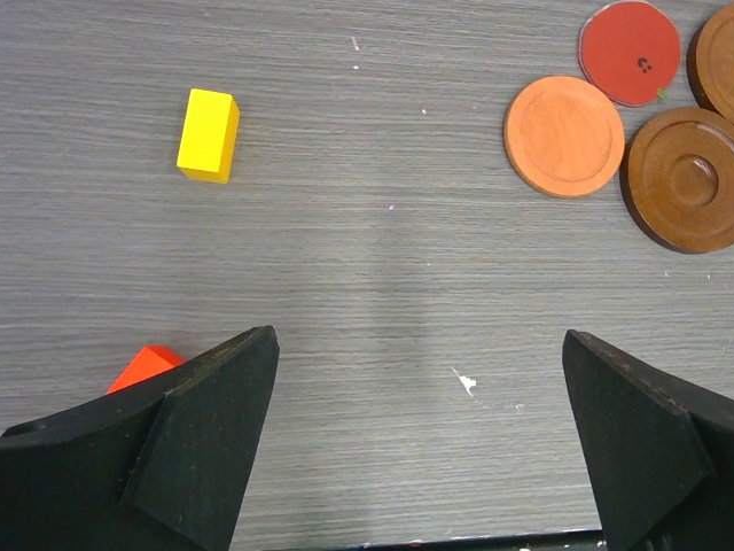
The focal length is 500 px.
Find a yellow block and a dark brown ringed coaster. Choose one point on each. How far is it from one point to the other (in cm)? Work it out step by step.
Yellow block: pixel (210, 131), depth ~ 29.9 cm
Dark brown ringed coaster: pixel (693, 171), depth ~ 36.6 cm
Difference in the image plane ~ 32.9 cm
Depth difference = 36.6 - 29.9 = 6.7 cm
Distance = sqrt(difference in the image plane**2 + depth difference**2) = sqrt(32.9**2 + 6.7**2) = 33.6 cm
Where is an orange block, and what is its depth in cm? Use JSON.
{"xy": [155, 358], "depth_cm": 28.0}
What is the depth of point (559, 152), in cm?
35.2
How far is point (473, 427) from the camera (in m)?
0.327
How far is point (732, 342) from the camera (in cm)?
36.1
